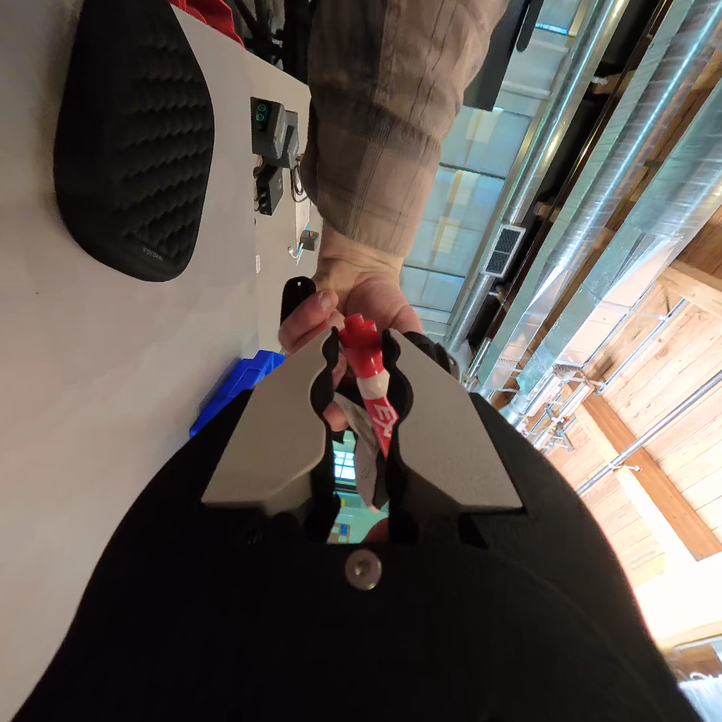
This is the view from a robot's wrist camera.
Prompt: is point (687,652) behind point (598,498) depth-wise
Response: Nope

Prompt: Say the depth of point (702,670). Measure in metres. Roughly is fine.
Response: 1.8 meters

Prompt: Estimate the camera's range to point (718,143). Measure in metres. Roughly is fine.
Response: 1.8 meters

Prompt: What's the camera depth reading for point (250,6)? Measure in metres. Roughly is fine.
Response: 1.8 meters

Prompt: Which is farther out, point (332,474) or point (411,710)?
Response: Point (332,474)

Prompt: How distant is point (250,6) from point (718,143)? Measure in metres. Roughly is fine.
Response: 2.9 meters

